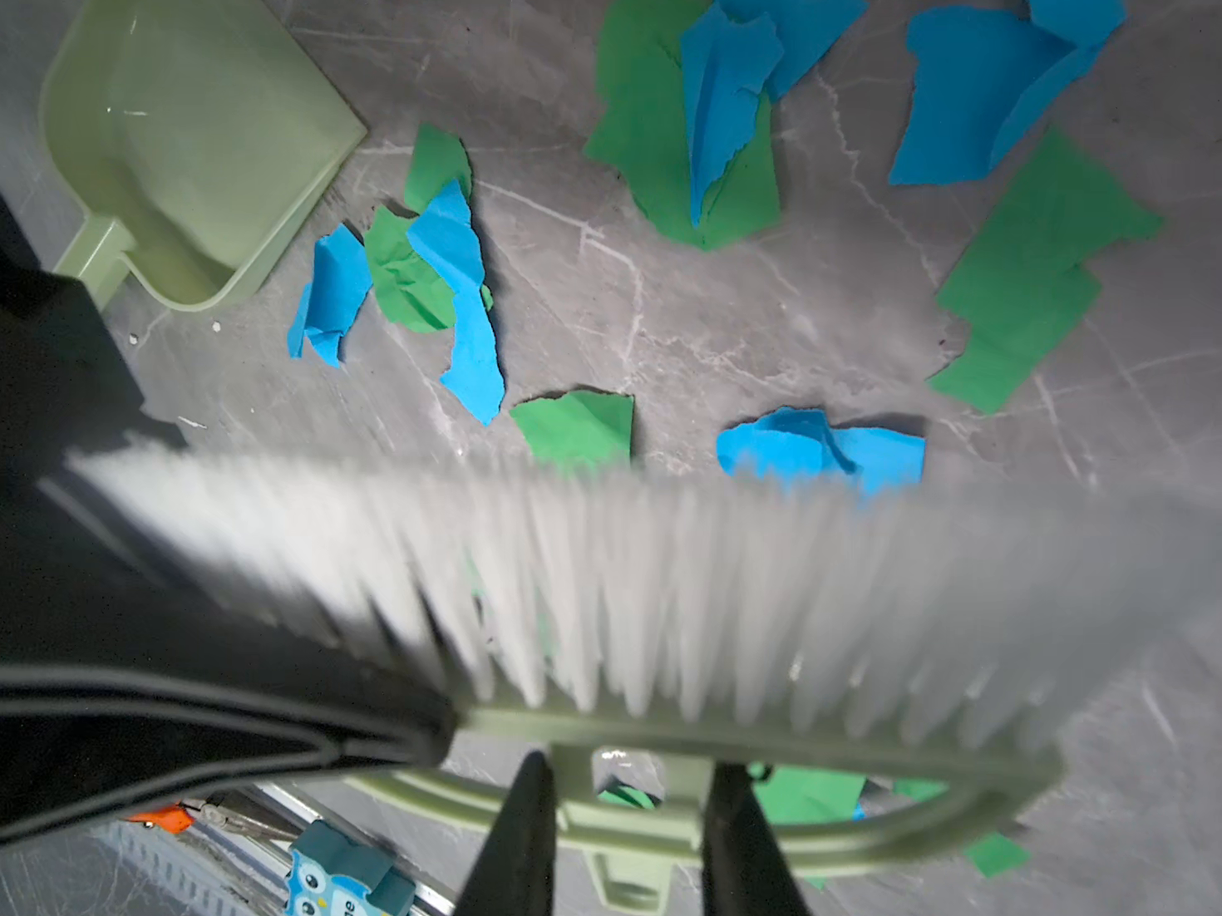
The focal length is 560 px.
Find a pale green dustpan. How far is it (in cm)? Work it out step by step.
Location: (198, 128)
Endpoints: (54, 62), (297, 230)
Apparent span = sqrt((297 - 54)^2 + (230 - 62)^2) = 295 px
Physical span: about 12.6 cm
Depth = focal length * physical span / apparent span = 560 * 12.6 / 295 = 23.9 cm
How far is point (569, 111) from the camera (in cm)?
20.4
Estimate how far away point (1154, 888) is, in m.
0.201
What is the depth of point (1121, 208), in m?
0.163
